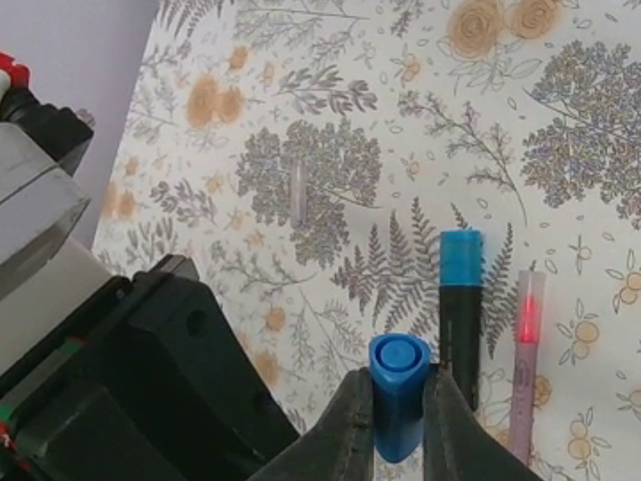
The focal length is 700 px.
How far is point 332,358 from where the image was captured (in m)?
0.480

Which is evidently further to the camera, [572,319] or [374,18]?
[374,18]

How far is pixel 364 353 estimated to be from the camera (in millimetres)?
460

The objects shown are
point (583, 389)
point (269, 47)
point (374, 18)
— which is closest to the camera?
point (583, 389)

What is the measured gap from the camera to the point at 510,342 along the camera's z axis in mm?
382

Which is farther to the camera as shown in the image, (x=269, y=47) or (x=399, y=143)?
(x=269, y=47)

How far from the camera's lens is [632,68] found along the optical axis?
0.350 metres

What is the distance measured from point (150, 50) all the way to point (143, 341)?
0.562 metres

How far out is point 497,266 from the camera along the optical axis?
394 millimetres

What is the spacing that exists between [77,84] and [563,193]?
519mm

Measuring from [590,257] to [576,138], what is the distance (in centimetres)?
6.6

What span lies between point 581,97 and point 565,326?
0.124 meters

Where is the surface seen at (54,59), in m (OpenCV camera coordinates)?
(-0.245, -0.167, 0.700)

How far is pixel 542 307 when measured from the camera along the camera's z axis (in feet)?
1.210

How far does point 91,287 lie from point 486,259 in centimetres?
25.5

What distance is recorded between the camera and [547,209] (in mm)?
376

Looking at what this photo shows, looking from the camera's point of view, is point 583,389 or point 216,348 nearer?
point 216,348

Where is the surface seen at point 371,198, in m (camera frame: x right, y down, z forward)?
(0.035, -0.028, 0.472)

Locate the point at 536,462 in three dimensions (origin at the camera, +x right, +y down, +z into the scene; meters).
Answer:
(0.117, 0.120, 0.360)

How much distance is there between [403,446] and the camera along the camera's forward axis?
14.7 cm

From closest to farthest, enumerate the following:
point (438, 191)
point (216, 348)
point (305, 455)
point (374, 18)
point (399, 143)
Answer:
point (305, 455) → point (216, 348) → point (438, 191) → point (399, 143) → point (374, 18)

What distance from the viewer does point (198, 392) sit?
194mm

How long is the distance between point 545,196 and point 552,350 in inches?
3.32
